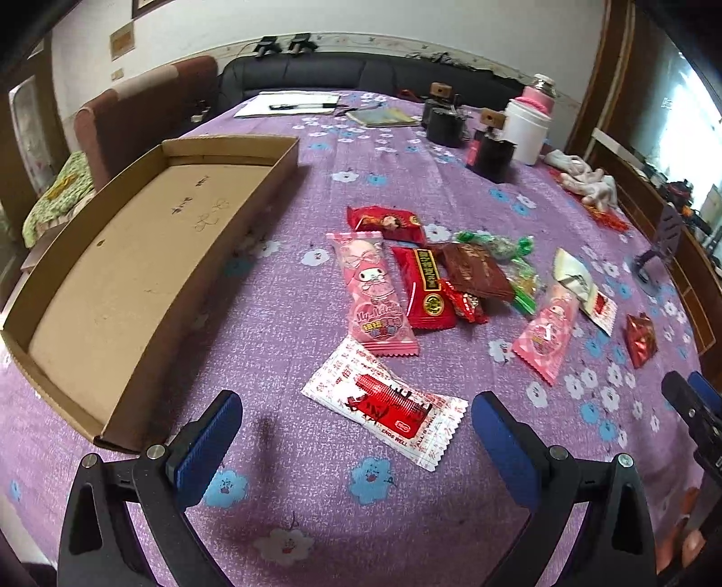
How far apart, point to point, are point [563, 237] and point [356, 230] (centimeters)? 25.3 cm
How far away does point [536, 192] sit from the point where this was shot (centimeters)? 29.9 cm
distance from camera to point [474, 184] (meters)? 0.282 m
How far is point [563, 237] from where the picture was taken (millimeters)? 253 mm
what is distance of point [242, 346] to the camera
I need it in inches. 5.8 in
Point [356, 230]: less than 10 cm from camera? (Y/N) N
